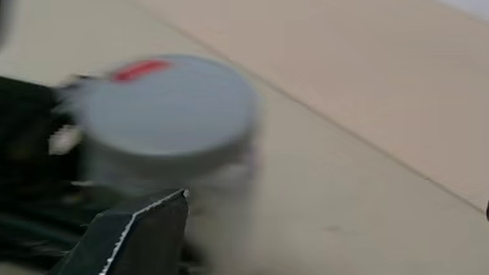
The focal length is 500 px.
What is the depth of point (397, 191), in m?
0.33
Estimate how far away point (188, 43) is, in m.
0.45
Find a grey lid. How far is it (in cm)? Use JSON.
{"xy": [180, 113], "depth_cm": 14.5}
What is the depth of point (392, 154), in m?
0.35
